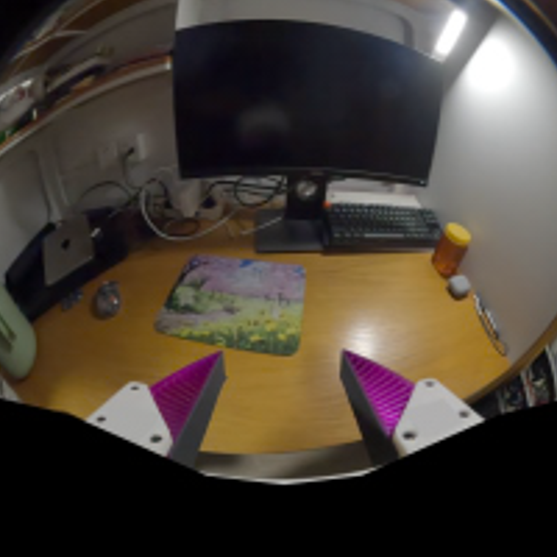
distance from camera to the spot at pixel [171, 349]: 14.9 inches
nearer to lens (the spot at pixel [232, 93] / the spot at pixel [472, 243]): the spot at pixel [232, 93]
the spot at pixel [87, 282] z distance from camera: 18.3 inches
